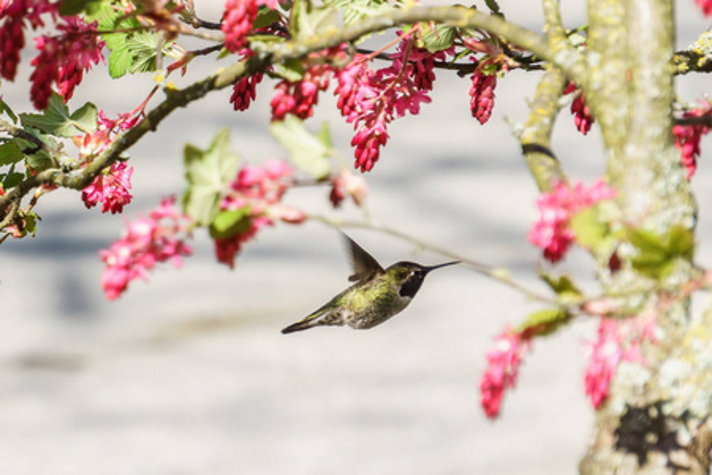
need width of the drooping flower cluster seen at (382, 97)
Use a full sentence.
Answer: The drooping flower cluster seen at (382, 97) measures 4.4 cm across.
I want to know how far the drooping flower cluster seen at (382, 97) is from the camera. Use a full sentence.
Answer: From the lens, the drooping flower cluster seen at (382, 97) is about 80.4 cm away.
Looking at this picture, how long is the hummingbird? Use a full sentence.
Answer: The estimated length of the hummingbird is 11.4 cm.
What's the straight distance from the hummingbird seen at (369, 293) over to the drooping flower cluster seen at (382, 97)? Use a full sentence.
Answer: distance from the hummingbird seen at (369, 293) to the drooping flower cluster seen at (382, 97) is roughly 17.8 cm
